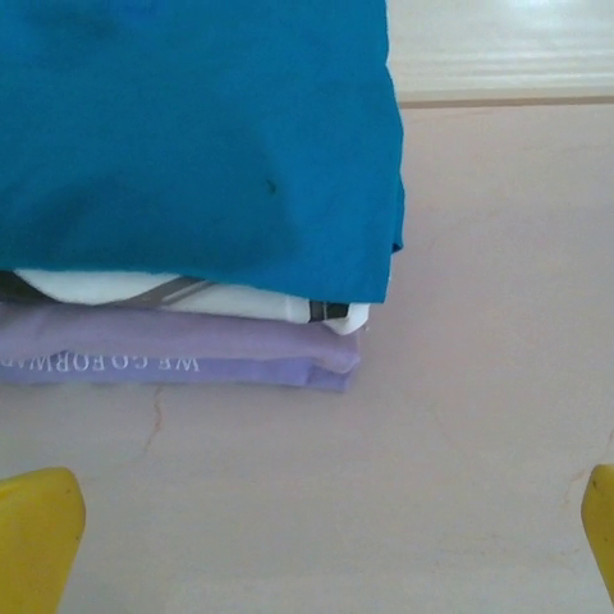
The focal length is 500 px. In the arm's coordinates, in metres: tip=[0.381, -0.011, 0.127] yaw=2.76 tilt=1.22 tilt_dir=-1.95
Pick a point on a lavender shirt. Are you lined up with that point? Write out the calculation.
Lavender shirt: at (143, 352)
Spot straight below the gripper: below the image
Offset right in the image ≈ -0.080 m
Offset up in the image ≈ 0.096 m
Image right, in the arm's axes = (cos(yaw), sin(yaw)) = (cos(2.76), sin(2.76)) = (-0.928, 0.372)
Image up, in the arm's axes = (-sin(yaw), cos(yaw)) = (-0.372, -0.928)
Move = offset right * image right + offset up * image up = -0.080 * (-0.928, 0.372) + 0.096 * (-0.372, -0.928) = (0.039, -0.119) m
New position = tip + move = (0.381, -0.011) + (0.039, -0.119) = (0.420, -0.130) m
Length of the move = sqrt(0.039^2 + (-0.119)^2) = 0.125 m
Lined up (within 0.02 m)? 0.125 >= 0.02, so no
